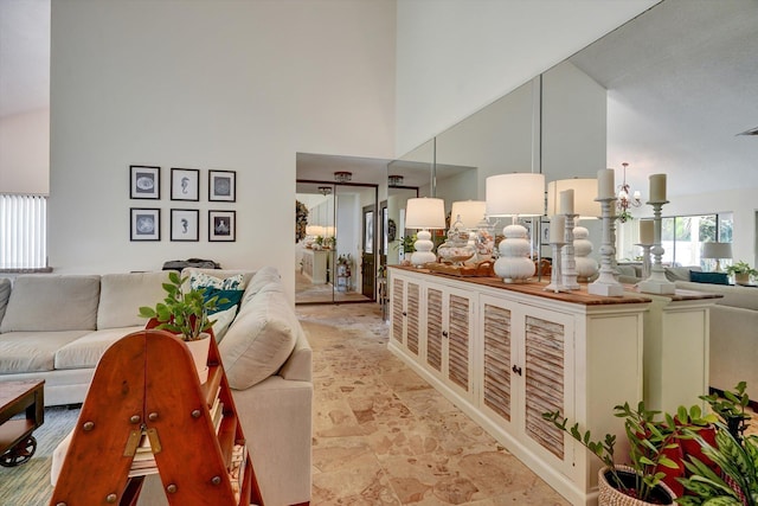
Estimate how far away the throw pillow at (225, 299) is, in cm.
306.8
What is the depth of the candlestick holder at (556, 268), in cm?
193.1
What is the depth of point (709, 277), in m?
1.704
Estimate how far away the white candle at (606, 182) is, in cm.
173.5
